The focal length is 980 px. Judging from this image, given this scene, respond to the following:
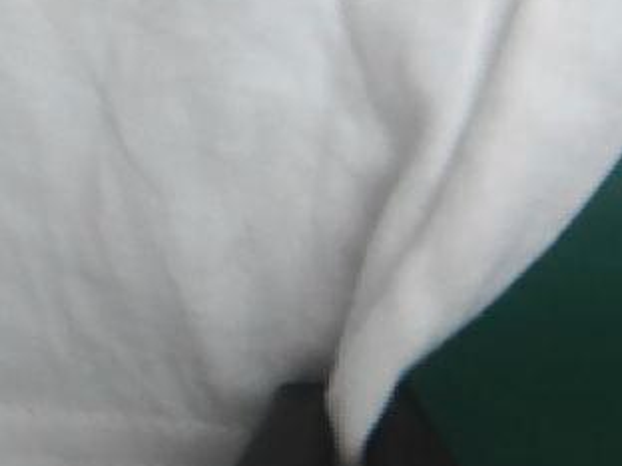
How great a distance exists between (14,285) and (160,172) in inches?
0.94

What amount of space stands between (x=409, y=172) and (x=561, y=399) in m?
0.033

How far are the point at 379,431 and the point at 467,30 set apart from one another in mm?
43

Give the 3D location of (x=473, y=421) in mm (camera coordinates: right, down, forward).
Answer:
(19, 22, 116)

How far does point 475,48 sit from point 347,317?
0.034 metres

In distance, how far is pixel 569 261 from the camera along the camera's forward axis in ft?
0.349

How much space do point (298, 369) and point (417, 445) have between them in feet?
0.066

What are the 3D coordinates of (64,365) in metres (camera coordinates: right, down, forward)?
(-0.030, 0.016, 0.120)

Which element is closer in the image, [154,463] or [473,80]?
[473,80]

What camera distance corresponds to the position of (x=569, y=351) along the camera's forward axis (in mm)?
111

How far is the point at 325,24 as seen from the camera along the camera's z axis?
3.96 inches

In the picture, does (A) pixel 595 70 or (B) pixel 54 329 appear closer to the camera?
(A) pixel 595 70

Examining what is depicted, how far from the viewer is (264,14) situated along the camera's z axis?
0.101 metres

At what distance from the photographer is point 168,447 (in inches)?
4.84

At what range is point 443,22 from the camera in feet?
0.321

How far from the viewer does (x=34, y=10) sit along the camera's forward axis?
0.338 feet

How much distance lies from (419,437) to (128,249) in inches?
1.50

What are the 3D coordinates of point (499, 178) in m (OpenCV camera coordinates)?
(0.019, -0.006, 0.100)

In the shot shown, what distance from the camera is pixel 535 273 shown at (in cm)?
10.7

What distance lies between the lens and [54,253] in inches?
4.48
